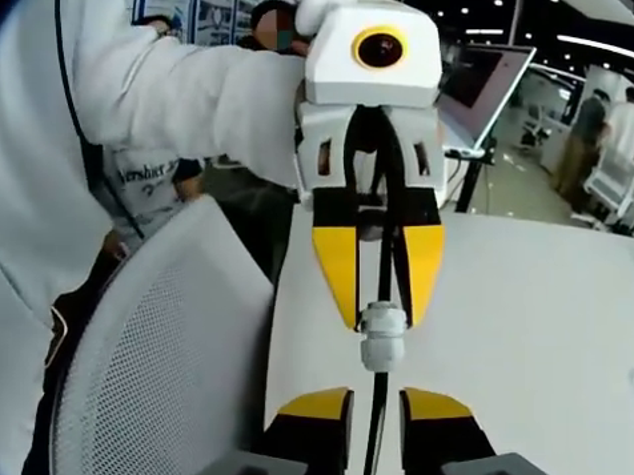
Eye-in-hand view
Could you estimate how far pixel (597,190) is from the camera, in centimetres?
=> 153.5
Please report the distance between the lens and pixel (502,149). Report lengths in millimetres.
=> 3454
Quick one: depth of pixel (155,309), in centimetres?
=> 22.0
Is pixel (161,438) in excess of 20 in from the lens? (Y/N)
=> N
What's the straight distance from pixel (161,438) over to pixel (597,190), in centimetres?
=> 297.2
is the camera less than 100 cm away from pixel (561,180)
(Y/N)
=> N
